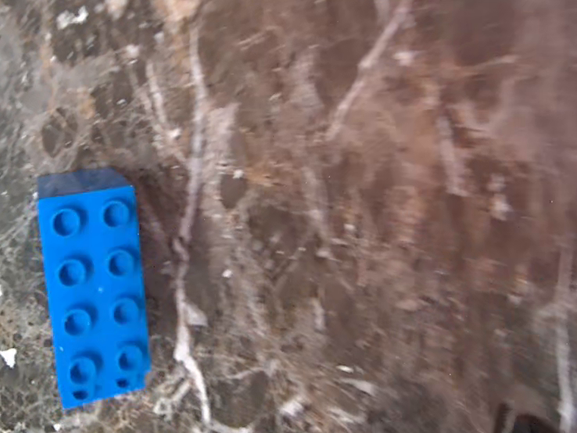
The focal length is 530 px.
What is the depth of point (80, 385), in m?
0.180
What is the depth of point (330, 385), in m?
0.285
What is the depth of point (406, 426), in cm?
30.6
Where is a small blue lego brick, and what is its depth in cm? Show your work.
Pixel: (85, 201)
Opposite edges: (46, 292), (142, 282)
Span in pixels = √((142 − 46)² + (292 − 282)²) = 97 px
Actual span ≈ 3.2 cm
Distance = focal length × actual span / span in pixels = 530 × 3.2 / 97 = 17.5 cm
